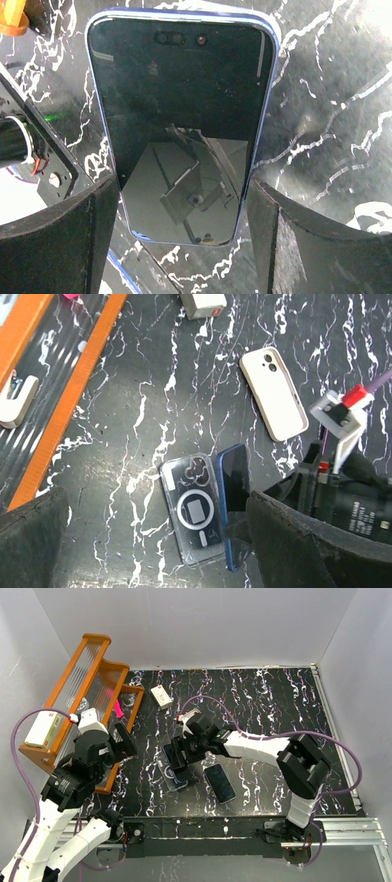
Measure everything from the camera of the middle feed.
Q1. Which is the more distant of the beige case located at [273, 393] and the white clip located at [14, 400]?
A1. the beige case

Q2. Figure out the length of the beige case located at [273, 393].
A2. 15cm

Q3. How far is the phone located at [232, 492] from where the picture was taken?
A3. 34cm

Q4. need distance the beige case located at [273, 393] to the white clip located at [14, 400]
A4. 38cm

